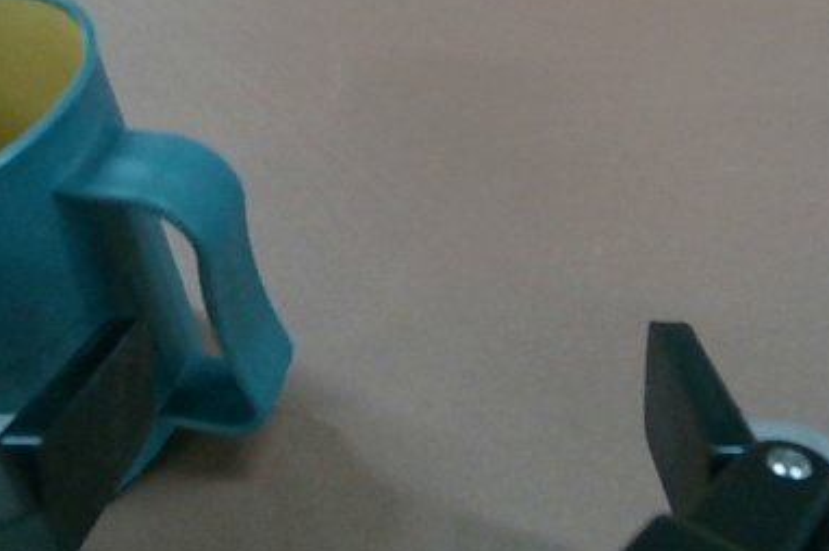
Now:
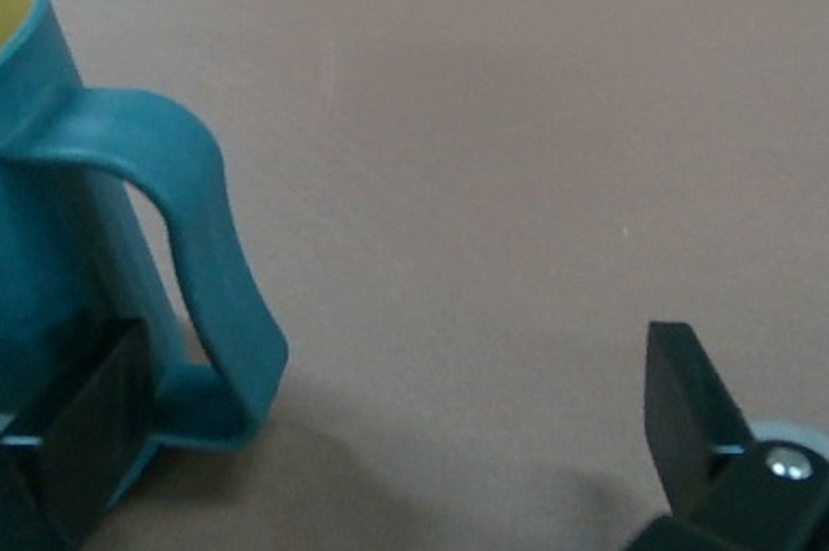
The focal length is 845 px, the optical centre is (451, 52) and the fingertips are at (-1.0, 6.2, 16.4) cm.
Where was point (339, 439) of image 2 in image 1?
[336, 427]
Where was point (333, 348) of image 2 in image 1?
[332, 343]
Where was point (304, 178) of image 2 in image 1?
[309, 181]
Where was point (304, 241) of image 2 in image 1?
[308, 242]
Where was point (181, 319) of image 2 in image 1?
[200, 317]
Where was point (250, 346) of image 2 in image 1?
[259, 344]
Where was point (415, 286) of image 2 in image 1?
[409, 290]
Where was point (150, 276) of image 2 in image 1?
[175, 281]
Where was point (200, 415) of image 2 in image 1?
[213, 402]
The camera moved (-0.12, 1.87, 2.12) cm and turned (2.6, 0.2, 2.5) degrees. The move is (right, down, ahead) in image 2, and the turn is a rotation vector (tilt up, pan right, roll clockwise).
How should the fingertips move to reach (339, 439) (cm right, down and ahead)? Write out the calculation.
In image 1: (336, 427)
Lens distortion: small
Corrected for the turn = (336, 427) rotated by (-2.6, -0.2, -2.5) degrees = (348, 479)
Parallax in y = 479 - 439 = 40 px
Pixels from centre = 479 - 52 = 427 px
Depth = (focal length * move down - pixels from centre * move ahead) / parallax = (845 * 1.87 - 427 * 2.12) / 40 = (1580.15 - 905.24) / 40 = 674.91 / 40 = 16.9 cm
Right of the camera = (x - centre x) * depth / focal length = (339 - 451) * 16.9 / 845 = -2.2 cm
Down from the camera = (y - centre y) * depth / focal length = (439 - 52) * 16.9 / 845 = 7.7 cm
Offset = (right, down, depth) - fingertips = (-2.2, 7.7, 16.9) - (-1.0, 6.2, 16.4) = (-1.2, 1.5, 0.5) cm
Would closing now pinch that exact spot? maybe
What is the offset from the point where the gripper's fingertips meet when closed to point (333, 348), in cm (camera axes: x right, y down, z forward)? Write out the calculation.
In image 1: (332, 343)
Lens distortion: small
Corrected for the turn = (332, 343) rotated by (-2.6, -0.2, -2.5) degrees = (341, 392)
Parallax in y = 392 - 348 = 44 px
Pixels from centre = 392 - 52 = 340 px
Depth = (focal length * move down - pixels from centre * move ahead) / parallax = (845 * 1.87 - 340 * 2.12) / 44 = (1580.15 - 720.8) / 44 = 859.35 / 44 = 19.5 cm
Right of the camera = (x - centre x) * depth / focal length = (333 - 451) * 19.5 / 845 = -2.7 cm
Down from the camera = (y - centre y) * depth / focal length = (348 - 52) * 19.5 / 845 = 6.8 cm
Offset = (right, down, depth) - fingertips = (-2.7, 6.8, 19.5) - (-1.0, 6.2, 16.4) = (-1.7, 0.6, 3.1) cm
Would closing now pinch that exact spot? no
